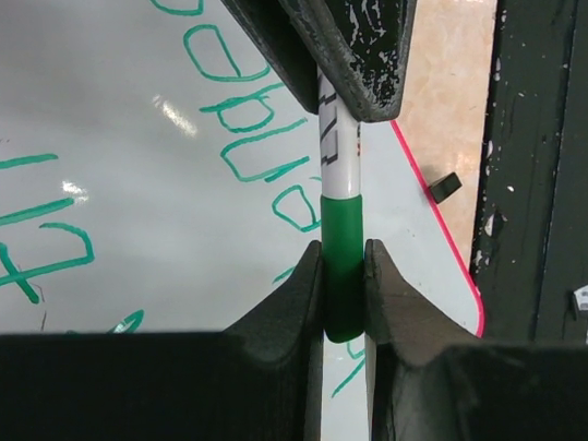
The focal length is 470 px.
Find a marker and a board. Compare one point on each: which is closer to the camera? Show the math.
Marker: pixel (340, 129), depth ≈ 11.3 cm
Board: pixel (99, 167), depth ≈ 19.6 cm
Comparison: 11.3 < 19.6
Closer: marker
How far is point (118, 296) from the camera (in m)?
0.191
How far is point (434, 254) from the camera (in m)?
0.351
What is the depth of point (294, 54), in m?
0.109
